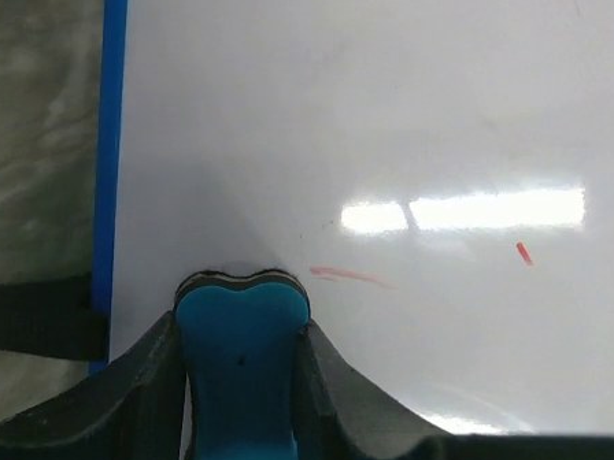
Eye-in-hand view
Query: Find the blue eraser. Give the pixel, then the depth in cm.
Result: (240,397), 13.5 cm
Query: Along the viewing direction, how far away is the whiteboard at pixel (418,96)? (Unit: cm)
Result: The estimated depth of the whiteboard at pixel (418,96) from the camera is 15.0 cm.
